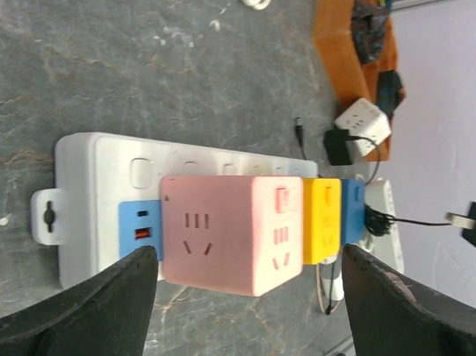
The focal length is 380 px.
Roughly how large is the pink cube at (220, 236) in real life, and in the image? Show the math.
Actual size ≈ 7.8 cm
Edges: (163, 236), (301, 236)
Apparent size = 301 - 163 = 138 px
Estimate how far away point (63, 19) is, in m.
0.19
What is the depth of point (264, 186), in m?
0.19
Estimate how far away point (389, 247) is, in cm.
57.8
